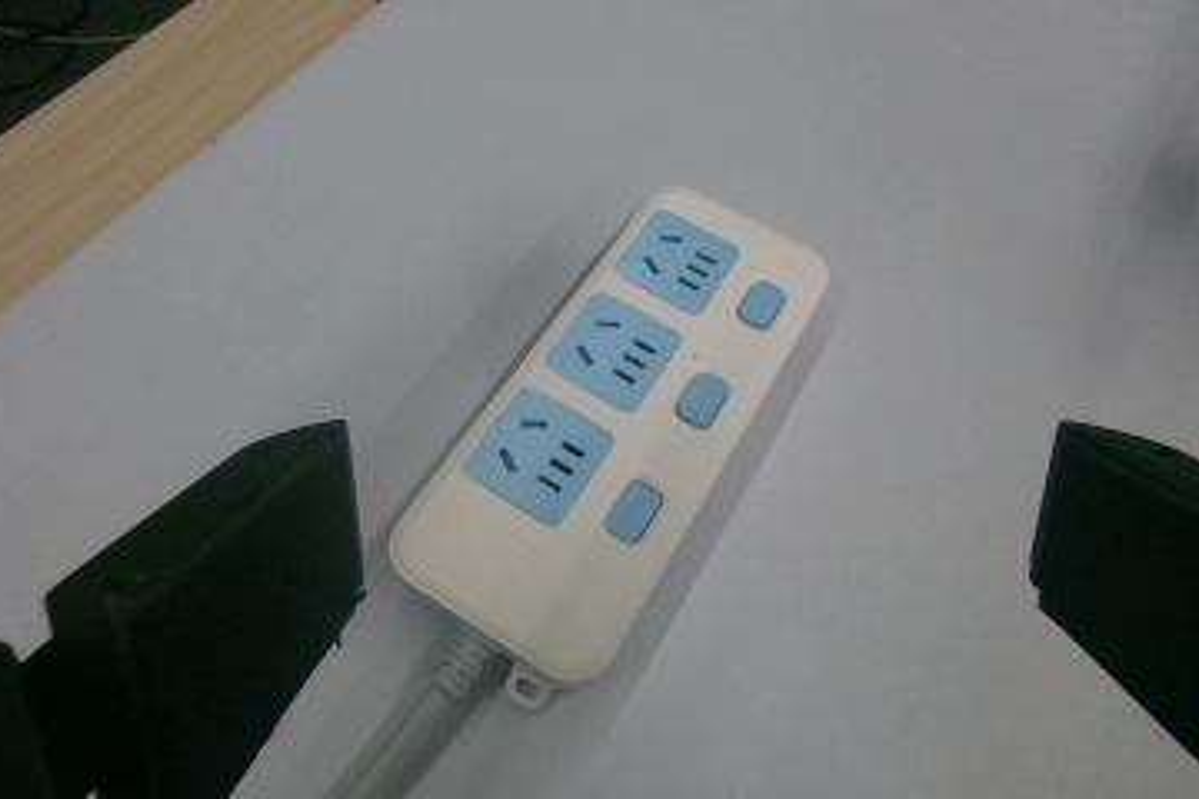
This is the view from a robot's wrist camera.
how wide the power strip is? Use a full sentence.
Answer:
The real-world width of the power strip is close to 0.071 m.
